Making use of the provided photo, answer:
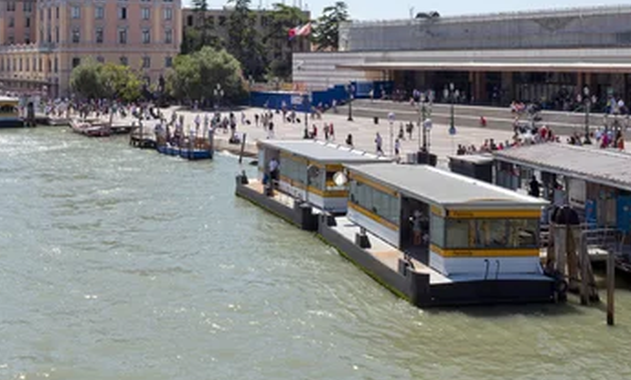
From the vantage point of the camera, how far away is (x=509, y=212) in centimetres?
2737

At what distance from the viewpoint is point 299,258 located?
34.9m

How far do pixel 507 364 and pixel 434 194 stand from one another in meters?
6.46

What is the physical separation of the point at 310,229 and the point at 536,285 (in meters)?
13.6

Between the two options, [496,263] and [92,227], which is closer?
[496,263]

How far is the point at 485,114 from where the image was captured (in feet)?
257

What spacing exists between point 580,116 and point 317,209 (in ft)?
113

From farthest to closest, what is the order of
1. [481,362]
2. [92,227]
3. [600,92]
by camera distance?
1. [600,92]
2. [92,227]
3. [481,362]

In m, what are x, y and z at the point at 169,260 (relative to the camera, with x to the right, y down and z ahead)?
(-4.63, 2.22, 34.51)

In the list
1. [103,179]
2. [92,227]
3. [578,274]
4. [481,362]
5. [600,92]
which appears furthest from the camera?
[600,92]

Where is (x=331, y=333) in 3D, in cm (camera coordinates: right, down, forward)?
(39, 339, 2577)

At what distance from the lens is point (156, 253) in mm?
35695

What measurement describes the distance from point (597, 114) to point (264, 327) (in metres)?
48.3

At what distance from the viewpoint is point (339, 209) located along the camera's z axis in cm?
3985

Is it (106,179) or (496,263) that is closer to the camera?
(496,263)

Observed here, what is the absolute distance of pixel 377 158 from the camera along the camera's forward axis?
133 ft

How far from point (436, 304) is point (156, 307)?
7.20 meters

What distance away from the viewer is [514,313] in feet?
88.4

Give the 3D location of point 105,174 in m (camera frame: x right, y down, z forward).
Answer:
(-11.50, -0.86, 59.53)

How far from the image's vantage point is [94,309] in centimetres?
2801

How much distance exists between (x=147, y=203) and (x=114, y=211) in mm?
2415

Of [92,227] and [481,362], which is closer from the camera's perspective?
[481,362]

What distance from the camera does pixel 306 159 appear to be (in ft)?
138
